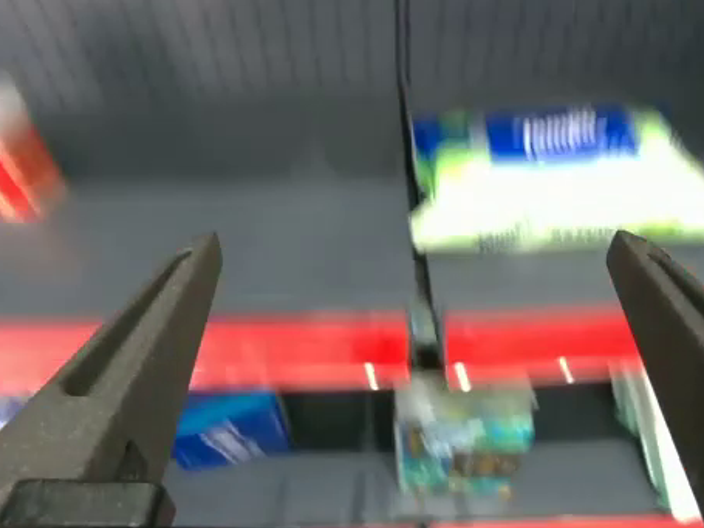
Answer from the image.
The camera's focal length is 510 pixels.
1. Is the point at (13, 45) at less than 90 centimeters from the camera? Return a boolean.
True
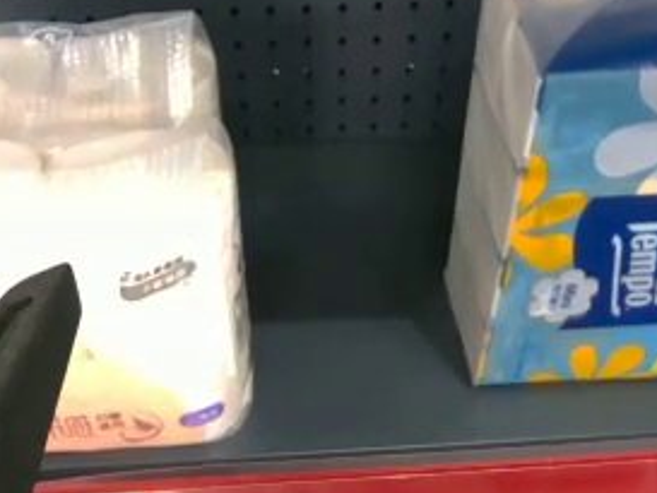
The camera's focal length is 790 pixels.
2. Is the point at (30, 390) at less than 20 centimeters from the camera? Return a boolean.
True
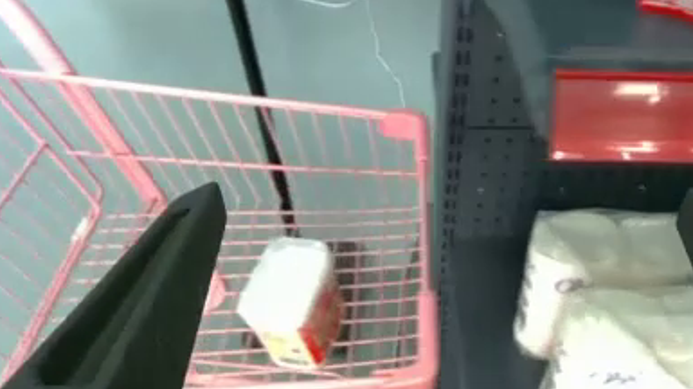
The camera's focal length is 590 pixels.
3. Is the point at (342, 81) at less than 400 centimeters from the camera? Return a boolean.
True
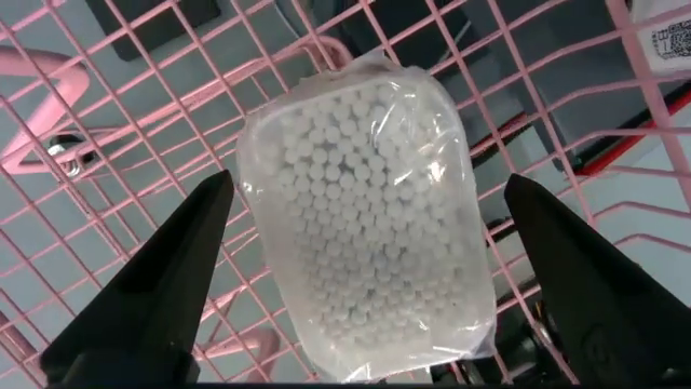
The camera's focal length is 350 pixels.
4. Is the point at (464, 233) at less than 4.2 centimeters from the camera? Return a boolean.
False
